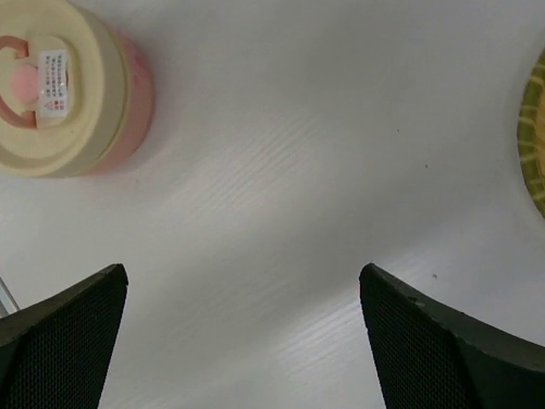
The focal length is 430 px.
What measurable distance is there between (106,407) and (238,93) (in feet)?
0.892

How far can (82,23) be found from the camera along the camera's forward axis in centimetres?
24.9

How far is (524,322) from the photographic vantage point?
27.1 centimetres

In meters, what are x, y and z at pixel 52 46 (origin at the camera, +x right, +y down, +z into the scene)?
(-0.133, -0.096, 0.253)

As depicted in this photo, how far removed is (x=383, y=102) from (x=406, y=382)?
0.680 feet

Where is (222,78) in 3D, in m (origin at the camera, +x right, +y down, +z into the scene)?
(-0.035, -0.088, 0.300)

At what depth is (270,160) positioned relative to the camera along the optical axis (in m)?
0.297

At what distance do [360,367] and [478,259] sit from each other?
0.106 metres

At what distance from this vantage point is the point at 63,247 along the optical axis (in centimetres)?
33.5

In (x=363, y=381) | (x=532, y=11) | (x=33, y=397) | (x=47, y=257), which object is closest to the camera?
(x=33, y=397)

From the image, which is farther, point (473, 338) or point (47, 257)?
point (47, 257)

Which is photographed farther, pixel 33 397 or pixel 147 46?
pixel 147 46

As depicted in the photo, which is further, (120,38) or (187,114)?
(187,114)

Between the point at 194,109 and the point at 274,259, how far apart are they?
0.122 m

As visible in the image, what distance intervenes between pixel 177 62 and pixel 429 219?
0.204 meters

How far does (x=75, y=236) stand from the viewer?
0.332 metres

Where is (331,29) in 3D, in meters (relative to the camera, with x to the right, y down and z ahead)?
(0.038, -0.114, 0.284)

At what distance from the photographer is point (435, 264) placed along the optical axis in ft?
0.917

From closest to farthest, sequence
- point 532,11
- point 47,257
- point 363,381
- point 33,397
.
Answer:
point 33,397 → point 532,11 → point 363,381 → point 47,257

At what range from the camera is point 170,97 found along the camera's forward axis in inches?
12.14

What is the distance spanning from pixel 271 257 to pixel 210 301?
5.8cm

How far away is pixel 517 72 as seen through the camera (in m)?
0.264

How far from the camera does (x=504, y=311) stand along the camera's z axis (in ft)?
0.896
